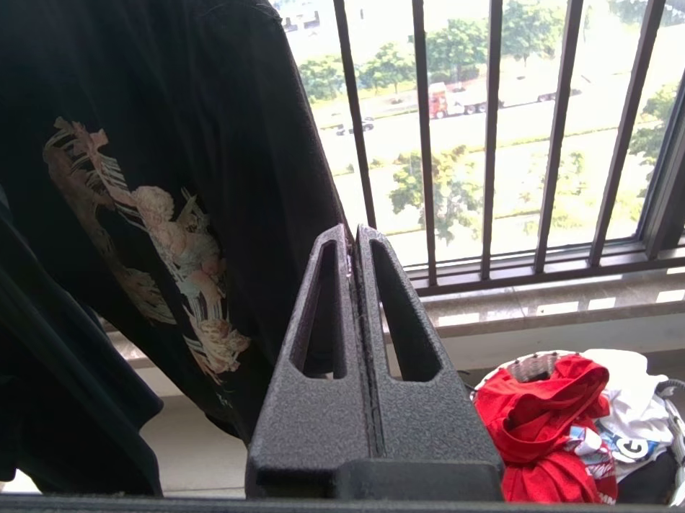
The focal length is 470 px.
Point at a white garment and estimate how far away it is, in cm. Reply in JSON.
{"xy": [636, 434], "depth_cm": 81.3}
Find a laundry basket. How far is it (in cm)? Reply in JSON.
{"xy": [530, 367], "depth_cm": 96.5}
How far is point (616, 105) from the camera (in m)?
0.90
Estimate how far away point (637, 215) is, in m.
1.10
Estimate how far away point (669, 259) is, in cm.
109.1
